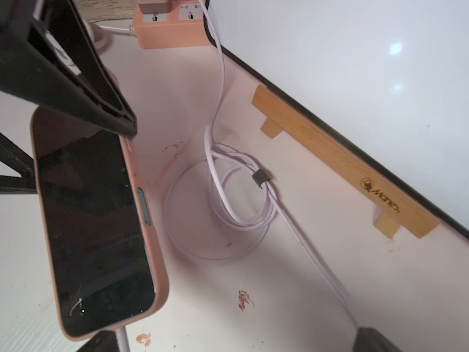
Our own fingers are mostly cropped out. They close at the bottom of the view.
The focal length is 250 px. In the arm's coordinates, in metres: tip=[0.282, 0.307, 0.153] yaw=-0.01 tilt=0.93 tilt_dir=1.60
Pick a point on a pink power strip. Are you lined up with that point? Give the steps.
Pink power strip: pixel (173, 28)
Where the gripper would land, going straight down: (242, 342)
Gap right in the picture: about -0.092 m
Gap up in the picture: about 0.359 m
Picture right, in the arm's axes = (cos(yaw), sin(yaw)) = (cos(-0.01), sin(-0.01)) = (1.000, -0.010)
Picture up, in the arm's axes = (-sin(yaw), cos(yaw)) = (0.010, 1.000)
Move = gap right * picture right + gap up * picture up = -0.092 * (1.000, -0.010) + 0.359 * (0.010, 1.000) = (-0.088, 0.360) m
Target = tip + move = (0.282, 0.307) + (-0.088, 0.360) = (0.194, 0.667) m
Distance to move = sqrt((-0.088)^2 + 0.360^2) = 0.371 m
Lined up (within 0.02 m)? 0.371 >= 0.02, so no
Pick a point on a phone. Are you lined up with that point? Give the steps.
Phone: pixel (93, 220)
Where the gripper would land, going straight down: (242, 342)
Gap right in the picture: about -0.083 m
Gap up in the picture: about 0.058 m
Picture right, in the arm's axes = (cos(yaw), sin(yaw)) = (cos(-0.01), sin(-0.01)) = (1.000, -0.010)
Picture up, in the arm's axes = (-sin(yaw), cos(yaw)) = (0.010, 1.000)
Move = gap right * picture right + gap up * picture up = -0.083 * (1.000, -0.010) + 0.058 * (0.010, 1.000) = (-0.082, 0.059) m
Target = tip + move = (0.282, 0.307) + (-0.082, 0.059) = (0.200, 0.366) m
Distance to move = sqrt((-0.082)^2 + 0.059^2) = 0.101 m
Lined up (within 0.02 m)? 0.101 >= 0.02, so no
